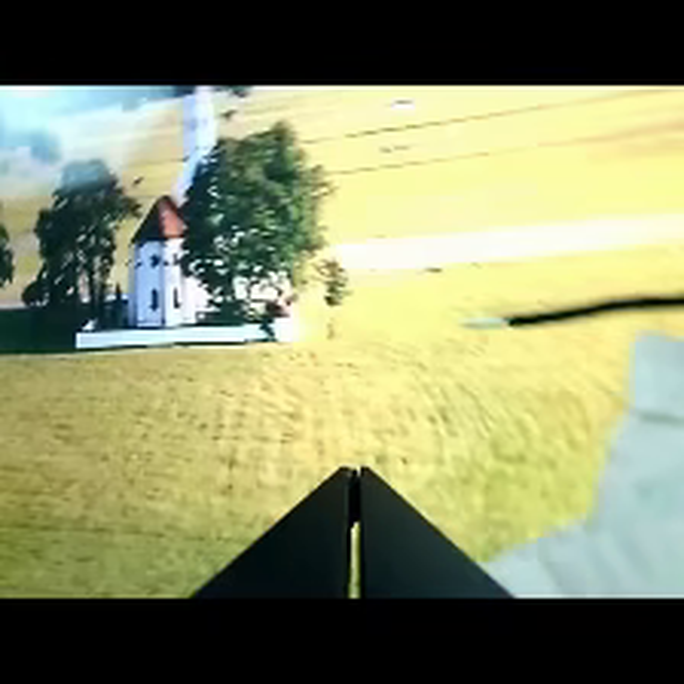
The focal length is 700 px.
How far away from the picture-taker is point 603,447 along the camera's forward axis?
0.35 m

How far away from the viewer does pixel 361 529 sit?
0.14 meters

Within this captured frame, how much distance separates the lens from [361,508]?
0.14 m

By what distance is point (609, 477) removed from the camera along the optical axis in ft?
1.16

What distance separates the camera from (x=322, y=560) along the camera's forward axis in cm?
11.6

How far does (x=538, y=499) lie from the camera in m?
0.36

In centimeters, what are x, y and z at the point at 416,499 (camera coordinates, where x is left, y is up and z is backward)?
(-6.3, -6.3, -36.9)

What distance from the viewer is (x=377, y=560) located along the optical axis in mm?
125

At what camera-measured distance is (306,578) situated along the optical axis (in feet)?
0.36

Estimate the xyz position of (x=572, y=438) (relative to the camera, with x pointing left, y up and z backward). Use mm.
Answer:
(-141, -30, -358)

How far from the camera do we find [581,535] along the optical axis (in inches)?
13.86

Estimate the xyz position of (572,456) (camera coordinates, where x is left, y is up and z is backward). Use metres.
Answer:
(-0.140, -0.039, -0.357)
